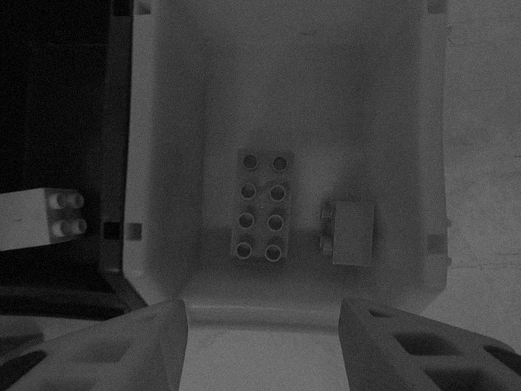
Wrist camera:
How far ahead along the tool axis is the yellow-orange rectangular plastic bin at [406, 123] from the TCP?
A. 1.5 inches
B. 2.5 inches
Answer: B. 2.5 inches
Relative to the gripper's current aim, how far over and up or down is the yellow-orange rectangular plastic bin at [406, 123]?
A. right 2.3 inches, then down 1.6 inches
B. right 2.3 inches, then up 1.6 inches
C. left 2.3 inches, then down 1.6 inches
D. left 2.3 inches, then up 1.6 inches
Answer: B. right 2.3 inches, then up 1.6 inches
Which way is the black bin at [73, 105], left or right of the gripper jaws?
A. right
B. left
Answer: B. left
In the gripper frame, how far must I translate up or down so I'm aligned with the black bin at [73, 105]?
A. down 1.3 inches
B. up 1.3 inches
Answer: B. up 1.3 inches
